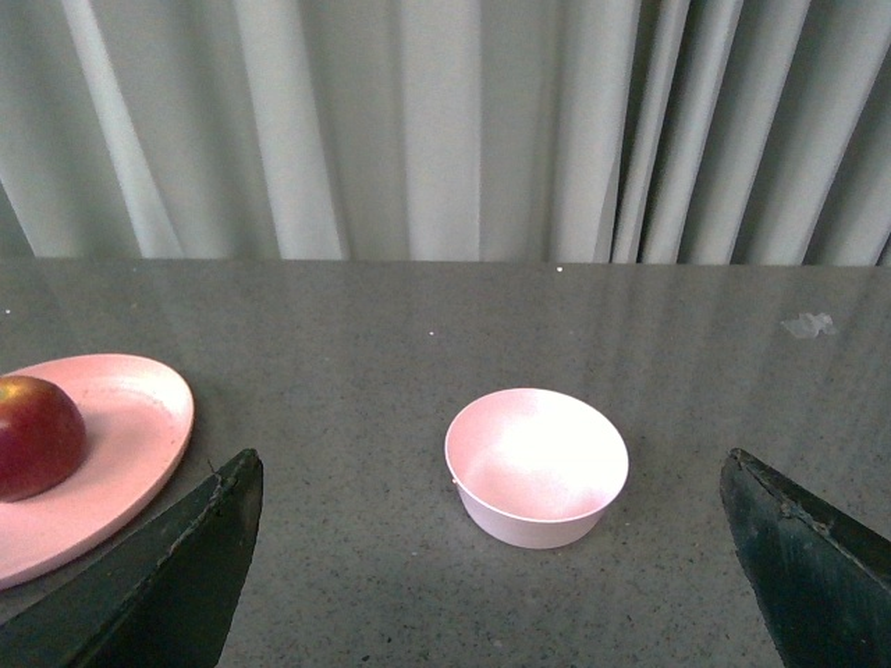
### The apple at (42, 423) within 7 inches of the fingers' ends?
Nope.

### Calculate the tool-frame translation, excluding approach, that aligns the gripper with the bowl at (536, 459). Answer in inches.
The in-plane displacement from the gripper axis to the bowl at (536, 459) amounts to 2.4 inches right and 8.9 inches down.

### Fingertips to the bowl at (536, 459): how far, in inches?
That's about 13.5 inches.

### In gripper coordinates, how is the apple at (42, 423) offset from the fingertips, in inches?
Go 11.3 inches left, 6.7 inches down and 8.7 inches forward.

